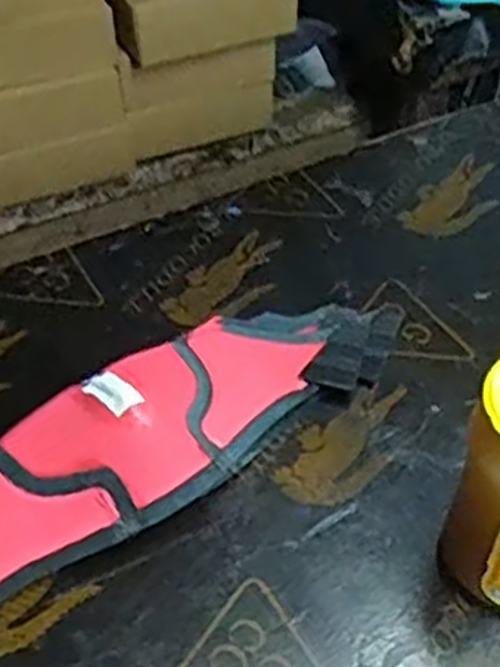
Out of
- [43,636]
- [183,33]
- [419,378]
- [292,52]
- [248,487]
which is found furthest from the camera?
[292,52]

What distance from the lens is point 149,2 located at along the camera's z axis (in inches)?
41.13

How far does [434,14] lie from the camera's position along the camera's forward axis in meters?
1.079

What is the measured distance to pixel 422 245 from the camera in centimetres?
67.1

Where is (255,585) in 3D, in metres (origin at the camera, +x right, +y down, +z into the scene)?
(0.003, 0.137, 0.471)

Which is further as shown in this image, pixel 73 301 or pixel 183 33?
pixel 183 33

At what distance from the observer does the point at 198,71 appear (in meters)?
1.132

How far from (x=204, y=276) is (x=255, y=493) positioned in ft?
0.628

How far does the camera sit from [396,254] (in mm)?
664

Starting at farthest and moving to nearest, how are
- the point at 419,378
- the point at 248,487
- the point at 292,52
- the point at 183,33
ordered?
1. the point at 292,52
2. the point at 183,33
3. the point at 419,378
4. the point at 248,487

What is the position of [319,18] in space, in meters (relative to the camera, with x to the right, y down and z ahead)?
(0.092, -0.413, 1.221)

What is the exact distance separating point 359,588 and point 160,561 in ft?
0.363

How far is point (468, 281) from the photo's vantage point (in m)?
0.643

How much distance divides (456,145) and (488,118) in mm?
41

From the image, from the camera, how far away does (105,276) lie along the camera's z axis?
2.126 ft

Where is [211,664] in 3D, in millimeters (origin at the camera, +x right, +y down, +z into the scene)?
(-20, 169, 439)

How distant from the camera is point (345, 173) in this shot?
2.358 ft

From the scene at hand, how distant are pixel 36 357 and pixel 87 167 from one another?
2.035ft

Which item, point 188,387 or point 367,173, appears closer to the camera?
point 188,387

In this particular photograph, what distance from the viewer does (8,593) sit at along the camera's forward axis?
46.2cm

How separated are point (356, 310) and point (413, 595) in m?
0.217

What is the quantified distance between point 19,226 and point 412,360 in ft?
2.423
